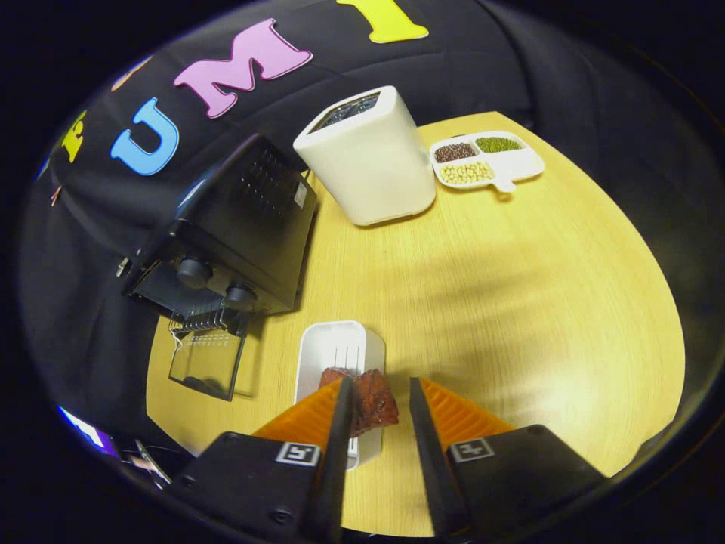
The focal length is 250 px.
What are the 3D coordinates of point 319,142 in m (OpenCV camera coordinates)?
(-0.045, -0.150, 0.216)

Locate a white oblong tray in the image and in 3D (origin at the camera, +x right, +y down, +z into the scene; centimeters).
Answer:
[338, 347], at (-2.5, 8.7, 23.8)

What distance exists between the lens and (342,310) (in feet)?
0.932

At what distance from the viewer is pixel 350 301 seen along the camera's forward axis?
0.939ft

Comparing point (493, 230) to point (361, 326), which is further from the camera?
point (493, 230)

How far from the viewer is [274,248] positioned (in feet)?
0.944

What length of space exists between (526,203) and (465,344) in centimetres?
19.7

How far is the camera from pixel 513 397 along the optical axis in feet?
0.473

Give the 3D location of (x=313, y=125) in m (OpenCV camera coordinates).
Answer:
(-0.070, -0.230, 0.276)

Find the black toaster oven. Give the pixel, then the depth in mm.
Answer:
(232, 226), 232 mm

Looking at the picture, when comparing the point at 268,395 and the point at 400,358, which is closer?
the point at 400,358

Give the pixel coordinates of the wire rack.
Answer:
(198,323)

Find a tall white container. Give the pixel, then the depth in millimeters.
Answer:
(373,163), 233 millimeters

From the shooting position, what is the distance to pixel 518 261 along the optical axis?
0.206 meters

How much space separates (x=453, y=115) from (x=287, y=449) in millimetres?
775

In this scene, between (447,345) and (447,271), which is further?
(447,271)

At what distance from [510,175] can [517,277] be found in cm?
15.7

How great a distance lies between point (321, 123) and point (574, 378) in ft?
1.402

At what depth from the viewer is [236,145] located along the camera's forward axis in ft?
1.871

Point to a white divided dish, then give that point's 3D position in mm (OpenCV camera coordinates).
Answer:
[489,159], at (159, -167, 255)

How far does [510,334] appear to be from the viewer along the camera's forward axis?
177 millimetres

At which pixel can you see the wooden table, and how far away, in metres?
[527,301], 0.183 metres

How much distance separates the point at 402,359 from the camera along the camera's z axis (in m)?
0.215
